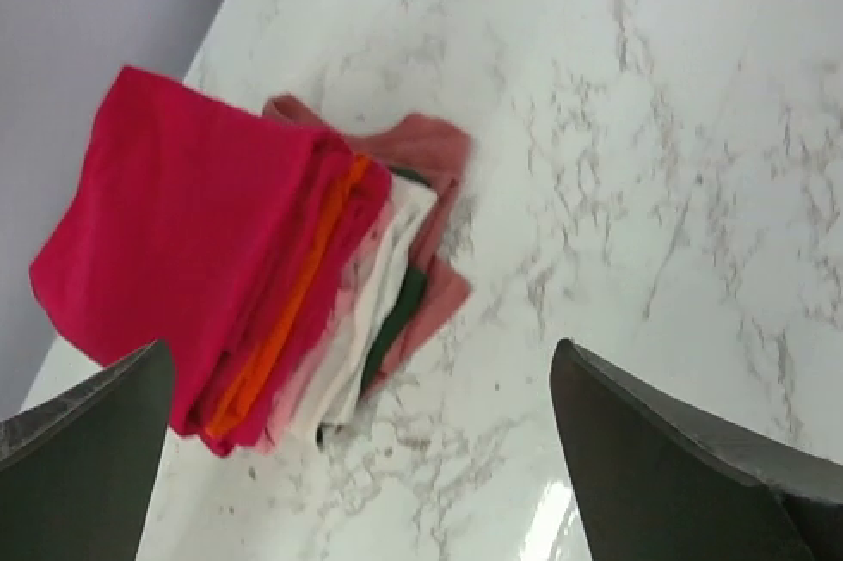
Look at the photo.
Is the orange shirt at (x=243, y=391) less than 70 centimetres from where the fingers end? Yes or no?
yes
